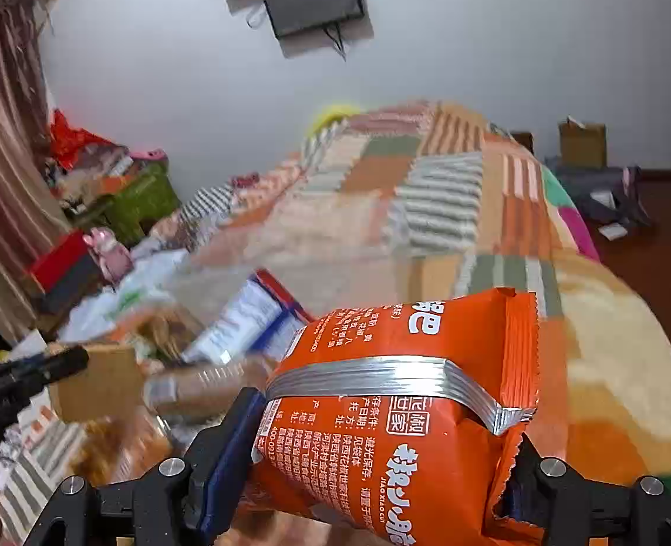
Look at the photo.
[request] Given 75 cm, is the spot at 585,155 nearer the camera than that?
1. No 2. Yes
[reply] 1.
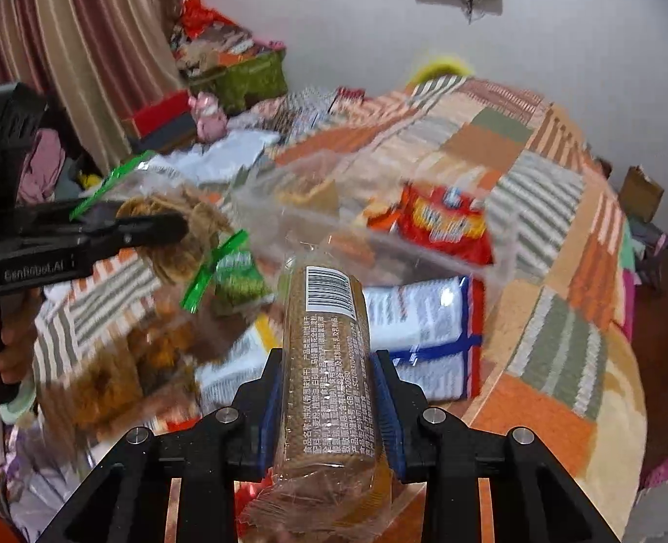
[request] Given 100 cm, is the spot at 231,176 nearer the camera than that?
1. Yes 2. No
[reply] 1.
